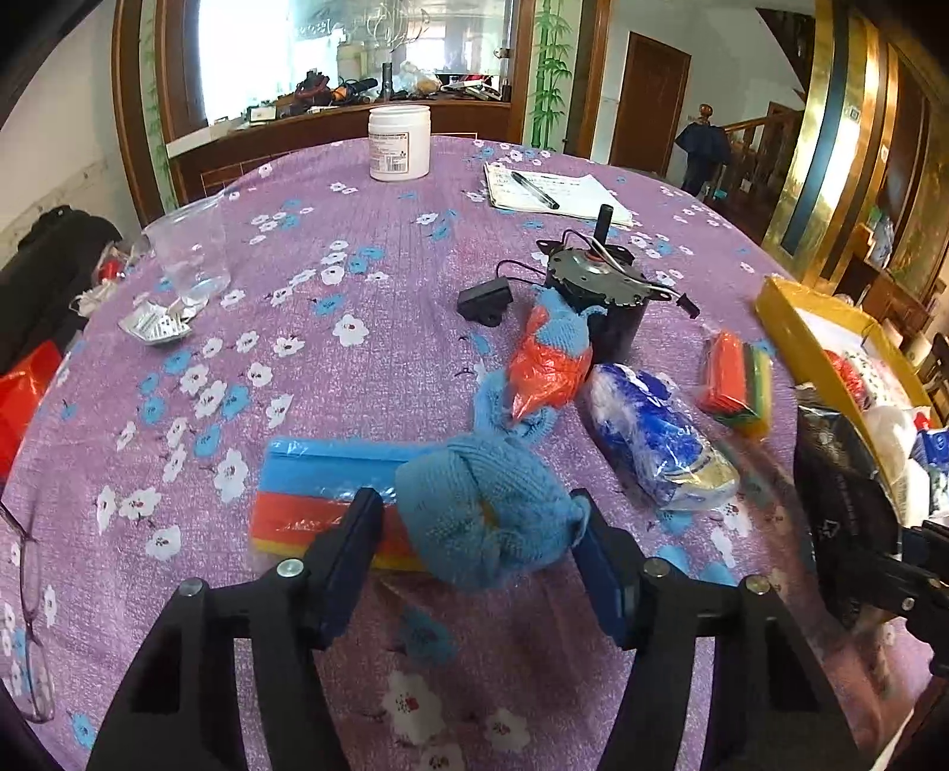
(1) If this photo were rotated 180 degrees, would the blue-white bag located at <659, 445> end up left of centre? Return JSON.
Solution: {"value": "yes"}
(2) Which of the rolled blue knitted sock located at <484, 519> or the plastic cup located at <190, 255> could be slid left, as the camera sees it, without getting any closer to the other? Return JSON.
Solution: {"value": "the plastic cup"}
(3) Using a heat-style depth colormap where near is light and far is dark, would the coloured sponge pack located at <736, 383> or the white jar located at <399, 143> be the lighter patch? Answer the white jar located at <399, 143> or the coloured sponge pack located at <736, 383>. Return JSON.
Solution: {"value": "the coloured sponge pack"}
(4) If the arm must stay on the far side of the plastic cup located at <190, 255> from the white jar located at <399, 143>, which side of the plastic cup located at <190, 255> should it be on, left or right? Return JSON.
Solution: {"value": "left"}
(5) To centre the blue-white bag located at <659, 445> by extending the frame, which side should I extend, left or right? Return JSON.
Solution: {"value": "right"}
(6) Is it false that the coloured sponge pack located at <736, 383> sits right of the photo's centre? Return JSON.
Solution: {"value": "no"}
